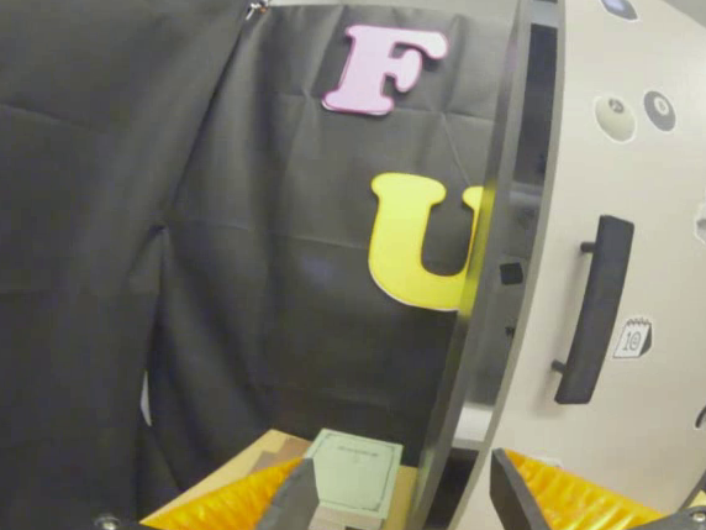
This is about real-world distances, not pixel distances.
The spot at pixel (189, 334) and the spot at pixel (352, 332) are 428 millimeters apart.
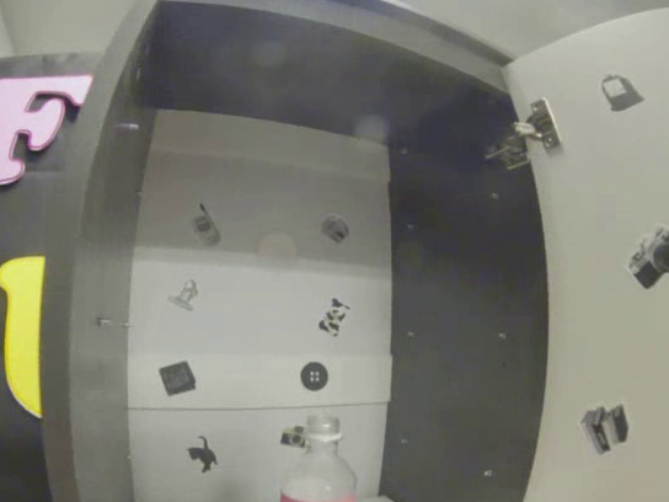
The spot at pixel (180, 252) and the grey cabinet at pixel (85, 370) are 312 millimeters apart.
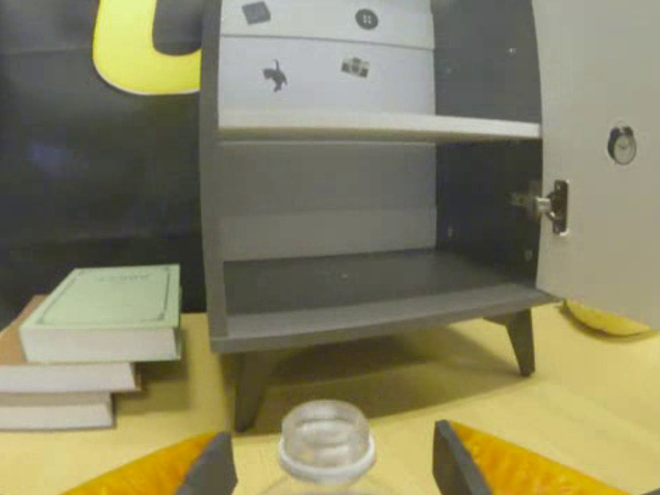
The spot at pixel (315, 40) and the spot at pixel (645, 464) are 779 millimeters apart.
